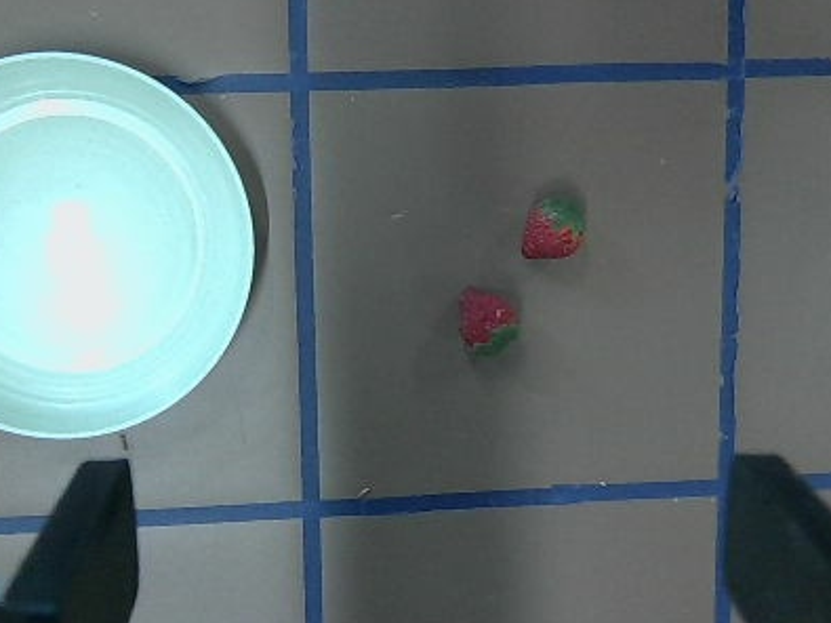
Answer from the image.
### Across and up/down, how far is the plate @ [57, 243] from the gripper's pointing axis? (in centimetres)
left by 17.6, then down by 3.8

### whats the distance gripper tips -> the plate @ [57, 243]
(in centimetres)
39.6

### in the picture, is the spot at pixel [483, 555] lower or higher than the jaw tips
lower

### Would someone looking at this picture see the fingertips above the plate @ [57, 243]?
no

